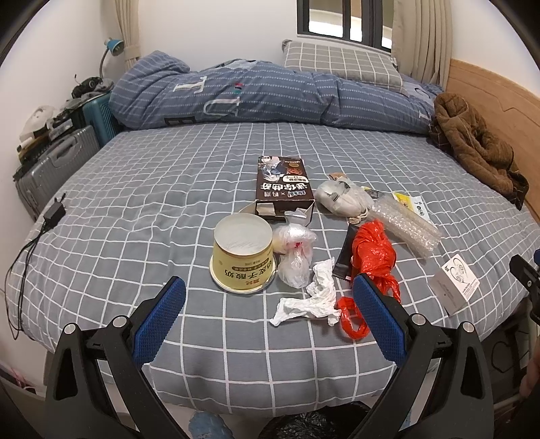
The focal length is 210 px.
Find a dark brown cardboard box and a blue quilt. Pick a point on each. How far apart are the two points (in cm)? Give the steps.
Dark brown cardboard box: at (284, 186), depth ≈ 33.6 cm
Blue quilt: at (158, 93), depth ≈ 72.0 cm
Offset across the image ≈ 74.7 cm
Depth offset = 72.0 − 33.6 = 38.4 cm
Straight-line distance = √(offset across the image² + depth offset²) = √(74.7² + 38.4²) = 84.0 cm
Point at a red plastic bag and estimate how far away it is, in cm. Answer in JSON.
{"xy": [374, 255], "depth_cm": 21.8}
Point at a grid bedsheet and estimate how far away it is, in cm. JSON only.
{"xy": [145, 206], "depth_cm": 36.7}
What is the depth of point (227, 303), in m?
0.23
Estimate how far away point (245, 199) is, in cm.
38.3
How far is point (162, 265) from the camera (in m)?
0.27
